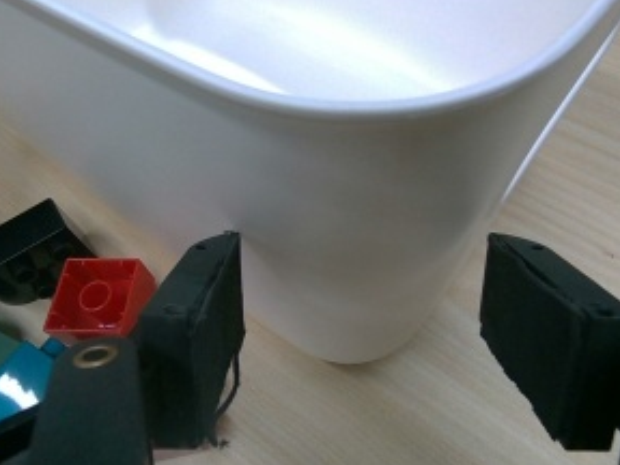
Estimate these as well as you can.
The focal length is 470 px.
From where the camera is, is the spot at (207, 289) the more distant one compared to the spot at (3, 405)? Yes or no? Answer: no
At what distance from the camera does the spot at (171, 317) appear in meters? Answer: 0.069 m
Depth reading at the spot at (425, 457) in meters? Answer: 0.168 m
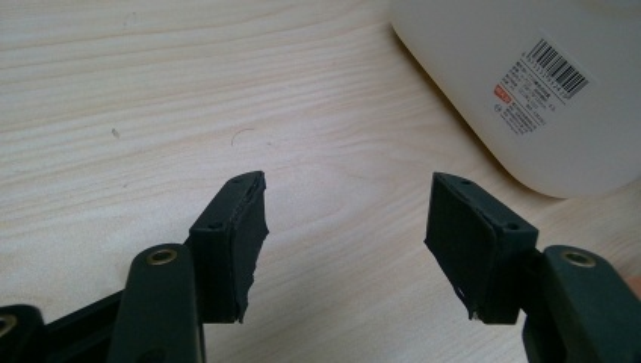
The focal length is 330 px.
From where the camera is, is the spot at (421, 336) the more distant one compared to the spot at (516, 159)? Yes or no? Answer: no
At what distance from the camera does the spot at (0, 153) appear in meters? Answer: 0.136 m
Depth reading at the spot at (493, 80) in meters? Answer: 0.150 m
